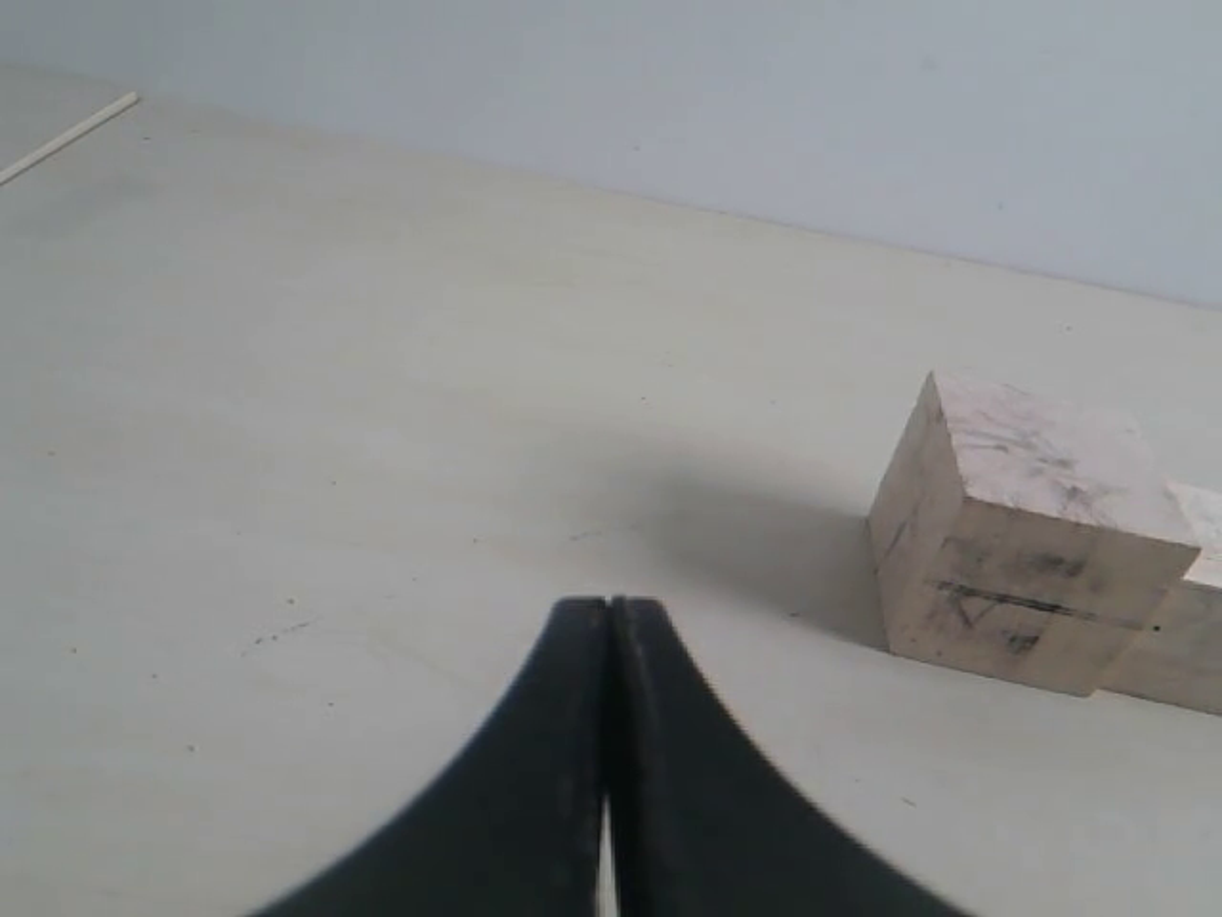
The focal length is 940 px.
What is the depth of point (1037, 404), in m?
0.351
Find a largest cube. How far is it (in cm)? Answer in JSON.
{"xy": [1026, 533], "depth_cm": 30.4}
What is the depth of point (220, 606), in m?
0.325
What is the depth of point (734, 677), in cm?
32.8
